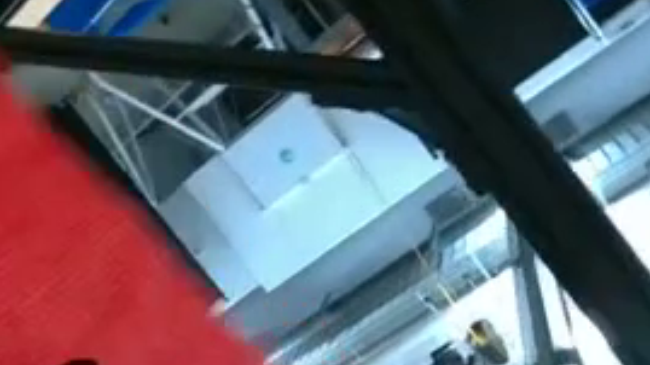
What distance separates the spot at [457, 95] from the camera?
Looks like 42.0 centimetres.
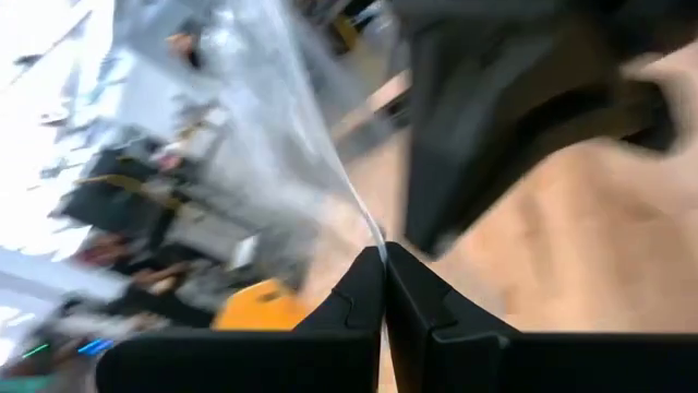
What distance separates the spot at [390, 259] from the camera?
Looks like 9.1 centimetres.
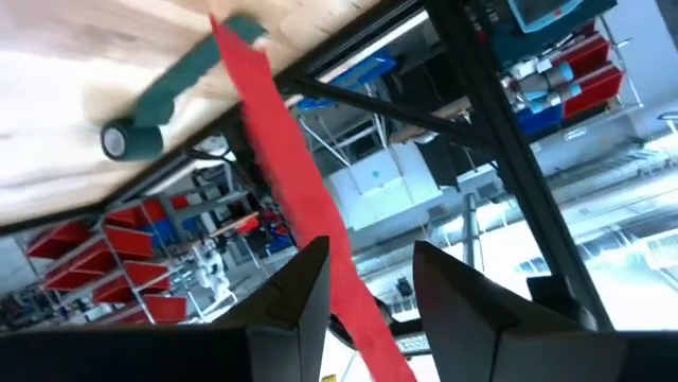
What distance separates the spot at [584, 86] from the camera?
Looks like 342.7 centimetres.
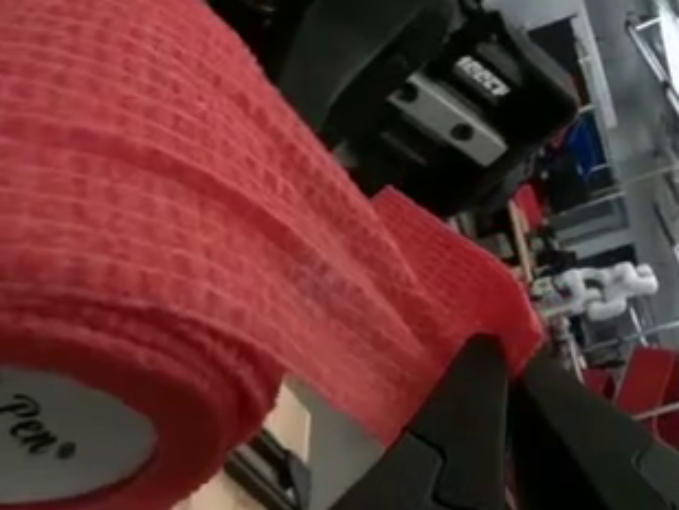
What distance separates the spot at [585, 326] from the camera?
Looks like 344.6 centimetres.
